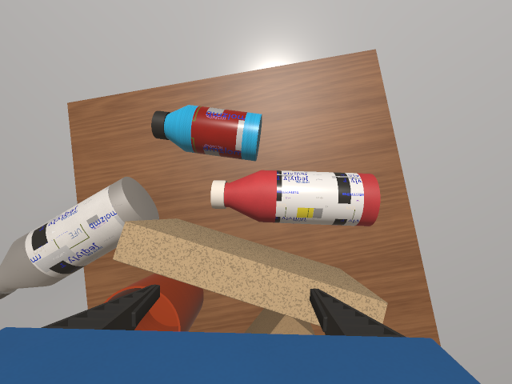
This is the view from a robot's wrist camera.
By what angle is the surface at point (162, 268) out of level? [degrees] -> 0
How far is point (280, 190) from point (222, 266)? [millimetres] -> 94
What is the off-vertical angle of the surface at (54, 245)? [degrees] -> 83
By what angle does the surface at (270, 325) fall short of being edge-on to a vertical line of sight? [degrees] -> 0
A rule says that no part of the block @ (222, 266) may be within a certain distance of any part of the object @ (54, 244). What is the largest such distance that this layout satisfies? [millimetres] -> 11
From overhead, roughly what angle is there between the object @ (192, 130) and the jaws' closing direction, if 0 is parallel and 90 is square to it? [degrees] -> 7
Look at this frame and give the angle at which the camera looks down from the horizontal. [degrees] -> 85
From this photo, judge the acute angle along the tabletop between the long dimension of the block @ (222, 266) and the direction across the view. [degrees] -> 17
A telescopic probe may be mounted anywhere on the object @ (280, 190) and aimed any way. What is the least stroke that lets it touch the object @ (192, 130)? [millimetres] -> 12
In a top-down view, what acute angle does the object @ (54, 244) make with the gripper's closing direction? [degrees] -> 32
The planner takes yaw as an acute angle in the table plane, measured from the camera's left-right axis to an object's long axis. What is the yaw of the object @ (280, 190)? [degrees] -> 2
